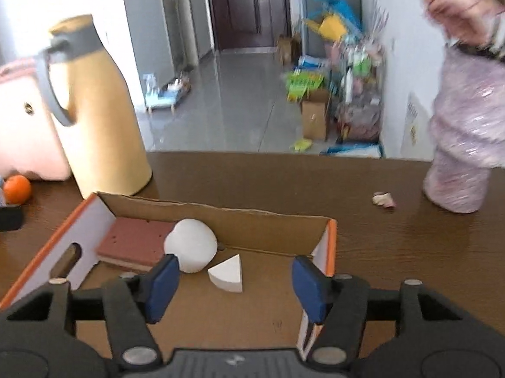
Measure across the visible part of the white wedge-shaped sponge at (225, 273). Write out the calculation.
Actual size ≈ 3.8 cm
Edges: (209, 275), (241, 273)
Size in the image = sqrt((241 - 209)^2 + (275 - 273)^2) = 32 px
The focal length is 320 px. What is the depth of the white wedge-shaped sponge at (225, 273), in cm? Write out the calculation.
Depth = focal length * actual size / size in the image = 320 * 3.8 / 32 = 38.0 cm
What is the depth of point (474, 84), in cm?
30.9
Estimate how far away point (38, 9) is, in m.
2.408
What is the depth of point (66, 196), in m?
0.566
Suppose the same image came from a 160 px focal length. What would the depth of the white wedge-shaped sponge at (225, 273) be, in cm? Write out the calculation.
Depth = focal length * actual size / size in the image = 160 * 3.8 / 32 = 19.0 cm
